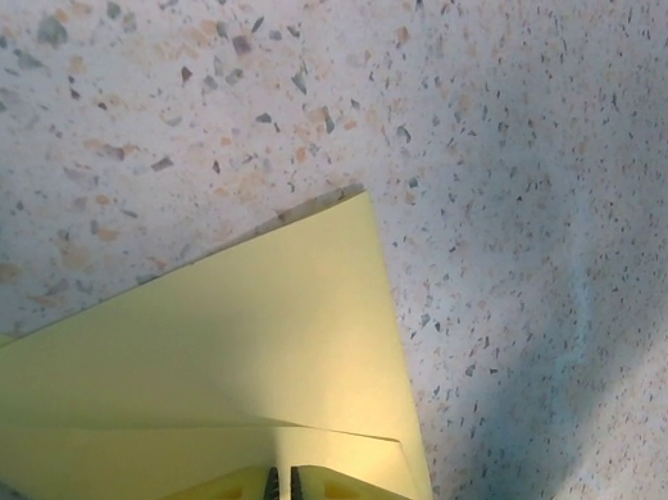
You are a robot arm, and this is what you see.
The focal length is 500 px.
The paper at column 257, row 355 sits 2.6 centimetres from the gripper's fingertips.
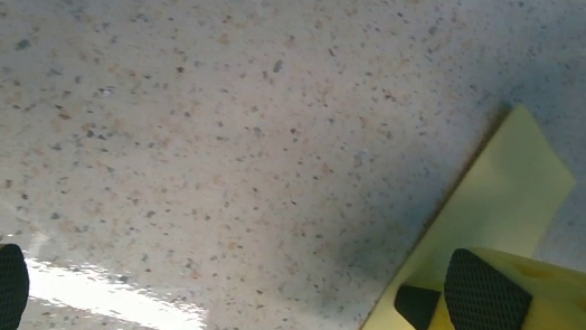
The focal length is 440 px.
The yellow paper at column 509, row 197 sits 23.2 centimetres from the gripper's fingertips.
